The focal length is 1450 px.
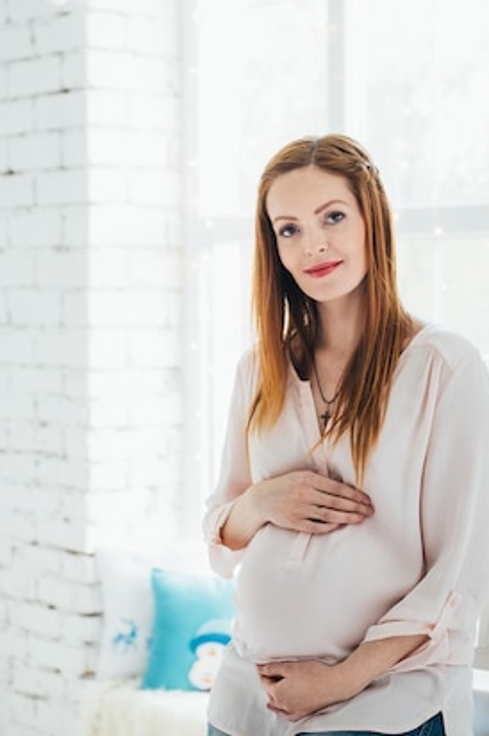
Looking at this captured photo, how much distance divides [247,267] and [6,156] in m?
0.71

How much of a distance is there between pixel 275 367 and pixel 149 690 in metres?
1.67

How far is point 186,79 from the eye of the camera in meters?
3.86

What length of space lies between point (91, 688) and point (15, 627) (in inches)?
14.2

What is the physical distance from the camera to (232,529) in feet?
7.18

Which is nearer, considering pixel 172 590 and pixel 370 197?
pixel 370 197

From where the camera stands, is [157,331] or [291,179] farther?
[157,331]

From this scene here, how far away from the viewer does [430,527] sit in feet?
6.49

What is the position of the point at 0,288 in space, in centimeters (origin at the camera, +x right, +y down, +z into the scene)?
(-65, -21, 391)

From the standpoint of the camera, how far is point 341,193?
2.07 metres

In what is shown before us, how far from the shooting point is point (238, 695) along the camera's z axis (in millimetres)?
2070

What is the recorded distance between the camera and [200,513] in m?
3.87

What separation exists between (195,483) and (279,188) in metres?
1.89

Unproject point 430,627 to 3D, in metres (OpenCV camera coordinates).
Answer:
(0.25, 0.35, 1.93)

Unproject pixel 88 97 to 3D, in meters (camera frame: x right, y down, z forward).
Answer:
(-0.39, -0.68, 3.64)

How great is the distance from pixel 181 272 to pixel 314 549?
6.40 feet

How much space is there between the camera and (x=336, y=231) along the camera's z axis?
81.1 inches

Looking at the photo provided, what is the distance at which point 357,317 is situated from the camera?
2.13m

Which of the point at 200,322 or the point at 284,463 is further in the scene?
the point at 200,322

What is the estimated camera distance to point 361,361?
2044 mm

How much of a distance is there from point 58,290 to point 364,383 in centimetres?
187
